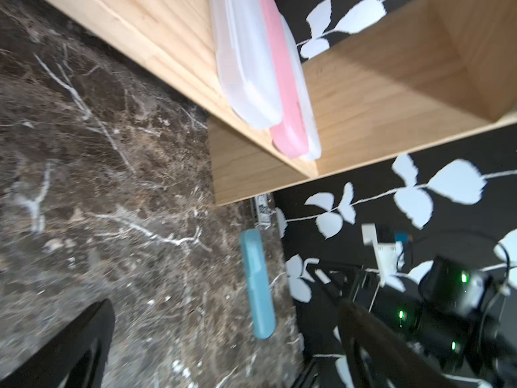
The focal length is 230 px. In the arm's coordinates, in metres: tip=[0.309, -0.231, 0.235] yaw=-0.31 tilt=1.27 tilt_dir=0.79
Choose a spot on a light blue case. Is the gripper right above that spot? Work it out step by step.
Light blue case: pixel (261, 303)
Where the gripper would land: (30, 323)
Offset right in the image: about 0.396 m
Offset up in the image: about 0.044 m
Image right, in the arm's axes = (cos(yaw), sin(yaw)) = (cos(-0.31), sin(-0.31)) = (0.952, -0.305)
Image up, in the arm's axes = (-sin(yaw), cos(yaw)) = (0.305, 0.952)
Move = offset right * image right + offset up * image up = 0.396 * (0.952, -0.305) + 0.044 * (0.305, 0.952) = (0.390, -0.079) m
New position = tip + move = (0.309, -0.231) + (0.390, -0.079) = (0.699, -0.310) m
Distance to move = sqrt(0.390^2 + (-0.079)^2) = 0.398 m
Lined up (within 0.02 m)? 0.398 >= 0.02, so no
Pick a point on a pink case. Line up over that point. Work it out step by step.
Pink case: pixel (288, 133)
Where the gripper would land: (30, 323)
Offset right in the image: about 0.074 m
Offset up in the image: about 0.146 m
Image right, in the arm's axes = (cos(yaw), sin(yaw)) = (cos(-0.31), sin(-0.31)) = (0.952, -0.305)
Image up, in the arm's axes = (-sin(yaw), cos(yaw)) = (0.305, 0.952)
Move = offset right * image right + offset up * image up = 0.074 * (0.952, -0.305) + 0.146 * (0.305, 0.952) = (0.115, 0.116) m
New position = tip + move = (0.309, -0.231) + (0.115, 0.116) = (0.424, -0.115) m
Distance to move = sqrt(0.115^2 + 0.116^2) = 0.163 m
Lined up before the move (within 0.02 m)? 0.163 >= 0.02, so no
